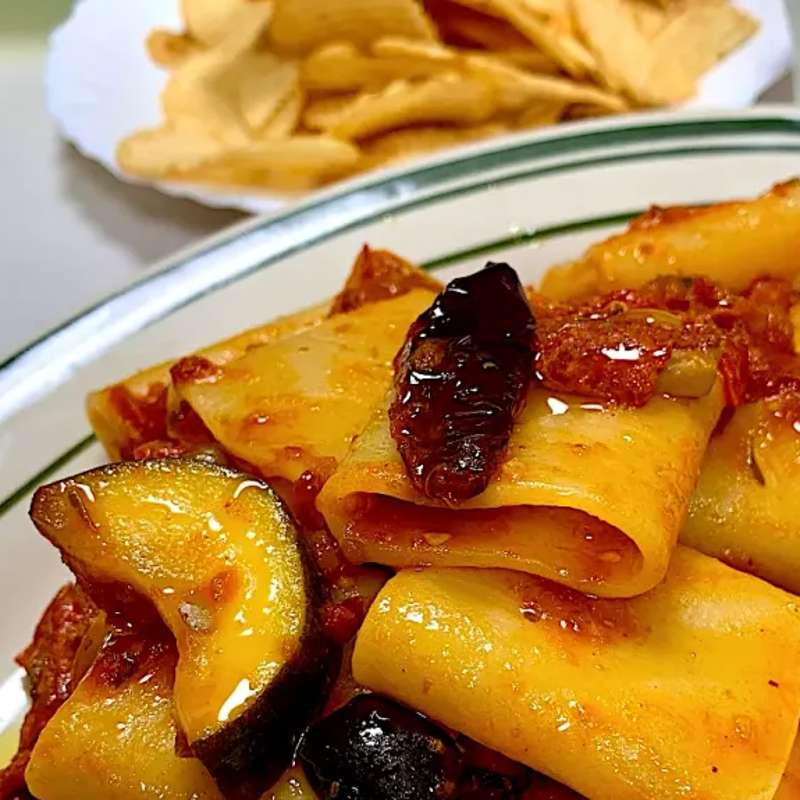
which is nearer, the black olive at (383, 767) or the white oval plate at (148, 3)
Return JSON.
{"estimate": "black olive"}
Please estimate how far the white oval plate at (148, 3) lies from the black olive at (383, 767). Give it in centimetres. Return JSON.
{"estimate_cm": 32.6}
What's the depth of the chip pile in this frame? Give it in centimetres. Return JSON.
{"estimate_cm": 50.5}
